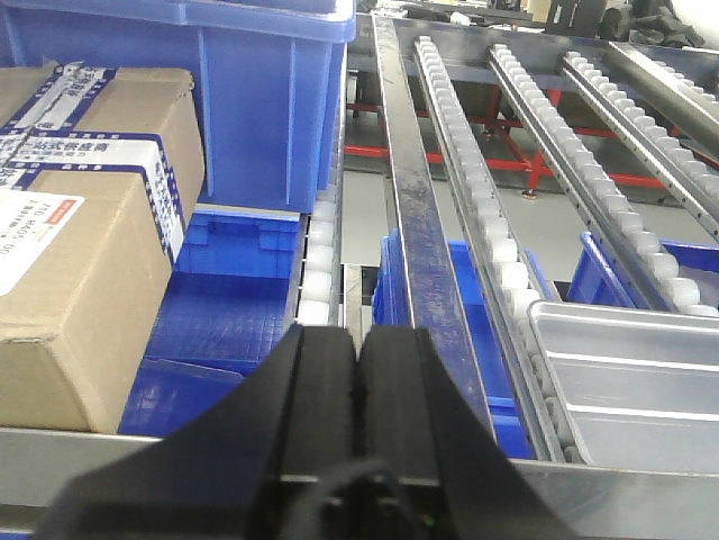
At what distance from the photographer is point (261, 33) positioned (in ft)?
1.28

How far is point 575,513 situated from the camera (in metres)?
0.30

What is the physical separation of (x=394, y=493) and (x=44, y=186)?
303 mm

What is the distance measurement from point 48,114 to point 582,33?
1054 mm

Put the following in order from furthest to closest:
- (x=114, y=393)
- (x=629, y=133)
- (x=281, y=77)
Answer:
(x=629, y=133), (x=281, y=77), (x=114, y=393)

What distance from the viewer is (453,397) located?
3.70 inches

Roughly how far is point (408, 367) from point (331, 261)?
1.174 feet

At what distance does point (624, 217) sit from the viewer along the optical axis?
1.894ft

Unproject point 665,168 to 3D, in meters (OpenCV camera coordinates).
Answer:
(0.405, -0.098, 0.718)

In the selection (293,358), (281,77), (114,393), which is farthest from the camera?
(281,77)

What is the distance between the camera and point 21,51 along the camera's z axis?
0.41m

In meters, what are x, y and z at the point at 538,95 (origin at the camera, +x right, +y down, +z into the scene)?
(0.291, -0.227, 0.853)

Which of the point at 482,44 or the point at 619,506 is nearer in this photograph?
the point at 619,506

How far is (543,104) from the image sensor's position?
2.703 ft

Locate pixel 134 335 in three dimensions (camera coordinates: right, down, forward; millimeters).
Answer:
(-121, 52, 319)

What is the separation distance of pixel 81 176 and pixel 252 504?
0.30 meters

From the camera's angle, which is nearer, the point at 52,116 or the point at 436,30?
the point at 52,116

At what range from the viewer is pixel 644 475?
0.29 meters

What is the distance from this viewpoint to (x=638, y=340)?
1.288 feet

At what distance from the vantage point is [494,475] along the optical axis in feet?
0.24

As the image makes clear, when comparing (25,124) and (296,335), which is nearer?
(296,335)

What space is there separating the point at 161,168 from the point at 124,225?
2.80 inches

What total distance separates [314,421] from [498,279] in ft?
1.30
